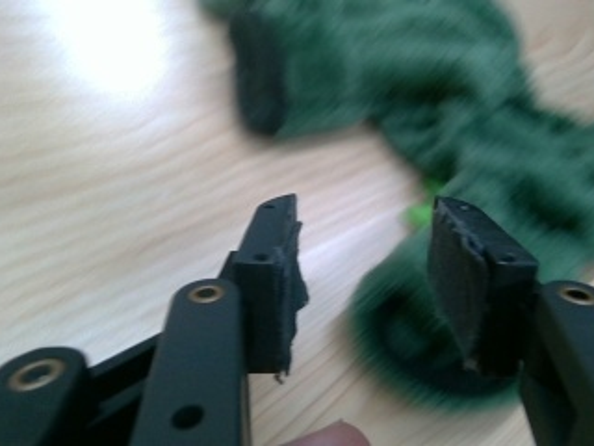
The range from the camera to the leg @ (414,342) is 11.9 cm.
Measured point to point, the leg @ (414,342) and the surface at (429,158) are 8.3 cm apart.
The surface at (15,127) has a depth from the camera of 14.5 cm.
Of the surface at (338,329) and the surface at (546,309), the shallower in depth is the surface at (546,309).
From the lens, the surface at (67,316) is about 11.6 cm away.
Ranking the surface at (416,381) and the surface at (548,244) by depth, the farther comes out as the surface at (548,244).
